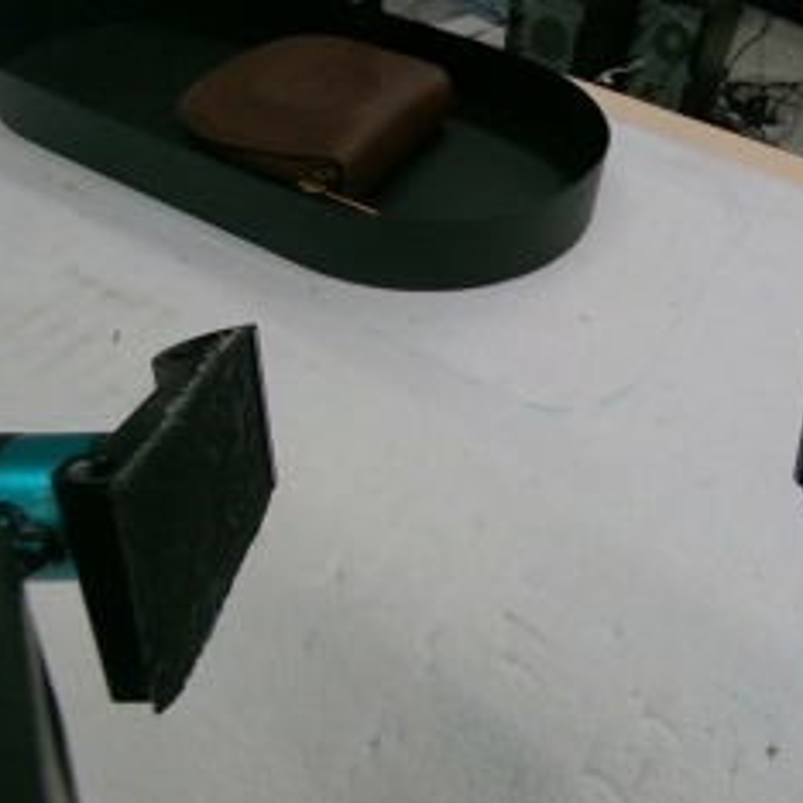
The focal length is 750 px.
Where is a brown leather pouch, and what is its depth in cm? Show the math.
Location: (324, 104)
Edge pixels: (209, 74), (417, 143)
Apparent size = √((417 - 209)² + (143 - 74)²) = 219 px
True size ≈ 8.9 cm
Distance from the camera = focal length × true size / apparent size = 750 × 8.9 / 219 = 30.5 cm
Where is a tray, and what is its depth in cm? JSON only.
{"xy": [90, 63], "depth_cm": 36.7}
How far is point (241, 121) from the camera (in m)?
0.281
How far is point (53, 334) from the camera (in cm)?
23.5
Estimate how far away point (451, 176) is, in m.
0.322
